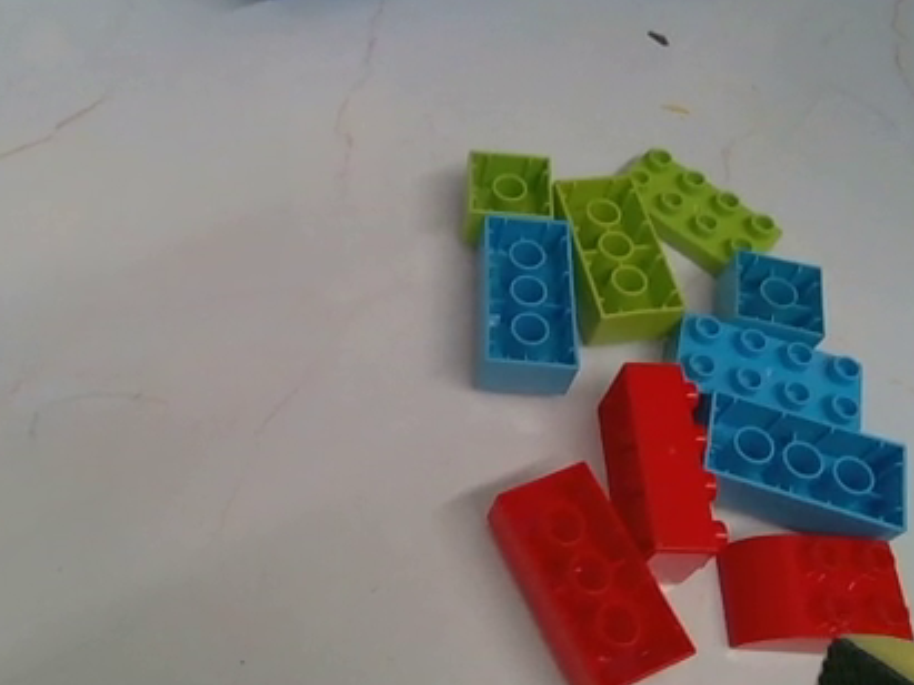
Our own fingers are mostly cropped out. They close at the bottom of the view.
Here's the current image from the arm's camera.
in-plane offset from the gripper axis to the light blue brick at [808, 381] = 14.9 cm right and 6.4 cm down
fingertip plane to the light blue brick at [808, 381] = 19.5 cm
